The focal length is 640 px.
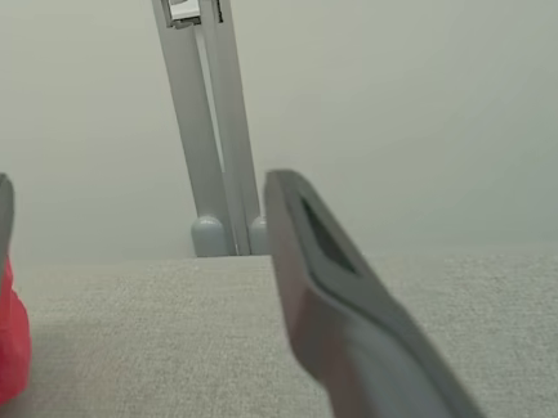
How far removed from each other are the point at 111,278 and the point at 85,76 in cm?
33.0

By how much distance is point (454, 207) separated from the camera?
2.424ft

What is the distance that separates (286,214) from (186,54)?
605mm

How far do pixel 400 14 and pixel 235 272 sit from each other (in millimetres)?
335

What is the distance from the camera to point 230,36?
0.658 m

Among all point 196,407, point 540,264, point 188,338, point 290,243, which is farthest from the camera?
point 540,264

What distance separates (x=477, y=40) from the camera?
0.652 meters

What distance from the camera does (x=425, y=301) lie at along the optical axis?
391 mm

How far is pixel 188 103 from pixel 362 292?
0.635m

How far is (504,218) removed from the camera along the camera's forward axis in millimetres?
742

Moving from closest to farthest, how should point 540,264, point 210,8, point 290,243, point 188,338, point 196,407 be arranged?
1. point 290,243
2. point 196,407
3. point 188,338
4. point 540,264
5. point 210,8

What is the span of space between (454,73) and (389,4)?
94mm

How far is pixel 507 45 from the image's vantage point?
25.71 inches

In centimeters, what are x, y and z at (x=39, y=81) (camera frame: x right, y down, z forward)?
(-27.4, -14.7, 69.7)

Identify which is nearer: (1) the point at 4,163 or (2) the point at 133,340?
(2) the point at 133,340

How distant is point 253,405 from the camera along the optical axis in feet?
1.045

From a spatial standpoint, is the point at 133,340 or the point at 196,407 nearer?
the point at 196,407

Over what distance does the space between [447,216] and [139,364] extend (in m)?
0.474

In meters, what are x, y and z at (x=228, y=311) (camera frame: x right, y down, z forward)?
(-0.030, 0.061, 0.392)

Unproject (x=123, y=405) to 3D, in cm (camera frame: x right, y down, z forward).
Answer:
(-7.8, 10.0, 32.3)

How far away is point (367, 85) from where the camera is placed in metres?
0.678

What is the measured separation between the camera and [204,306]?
0.399 metres

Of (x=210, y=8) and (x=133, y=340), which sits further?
(x=210, y=8)
